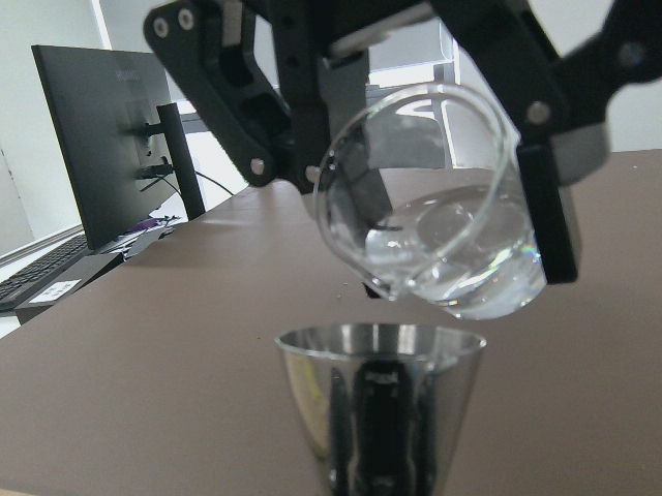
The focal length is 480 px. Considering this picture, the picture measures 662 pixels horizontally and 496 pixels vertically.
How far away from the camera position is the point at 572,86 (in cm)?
10.6

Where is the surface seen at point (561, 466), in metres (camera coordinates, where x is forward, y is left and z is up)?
(0.306, -0.146, -0.138)

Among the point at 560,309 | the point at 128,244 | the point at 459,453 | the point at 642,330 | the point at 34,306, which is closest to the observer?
the point at 459,453

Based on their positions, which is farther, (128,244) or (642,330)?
(128,244)

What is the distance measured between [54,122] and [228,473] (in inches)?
24.24

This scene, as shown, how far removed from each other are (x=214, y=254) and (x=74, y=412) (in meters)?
0.379

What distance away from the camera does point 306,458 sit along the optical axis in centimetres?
34.3

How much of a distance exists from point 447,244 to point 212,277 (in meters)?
0.601

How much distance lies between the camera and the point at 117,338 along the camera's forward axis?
55.7 centimetres

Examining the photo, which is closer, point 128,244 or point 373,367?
point 373,367

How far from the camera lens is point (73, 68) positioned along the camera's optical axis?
76.8 cm

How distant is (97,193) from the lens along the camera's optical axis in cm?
79.6

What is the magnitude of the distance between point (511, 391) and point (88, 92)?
0.784 meters

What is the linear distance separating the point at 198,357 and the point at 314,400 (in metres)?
0.391

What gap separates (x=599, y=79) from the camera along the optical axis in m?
0.103

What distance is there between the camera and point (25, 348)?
565 millimetres

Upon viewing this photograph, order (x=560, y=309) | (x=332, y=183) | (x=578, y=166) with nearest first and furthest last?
(x=578, y=166) < (x=332, y=183) < (x=560, y=309)

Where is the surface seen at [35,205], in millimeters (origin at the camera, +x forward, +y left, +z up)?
(2085, 1286, 199)

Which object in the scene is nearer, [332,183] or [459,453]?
[332,183]

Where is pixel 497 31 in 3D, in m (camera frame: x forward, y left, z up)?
(0.108, -0.037, 0.049)

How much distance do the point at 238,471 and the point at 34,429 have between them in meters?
0.207

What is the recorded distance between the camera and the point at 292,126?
0.152 meters

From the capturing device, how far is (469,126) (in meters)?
0.123
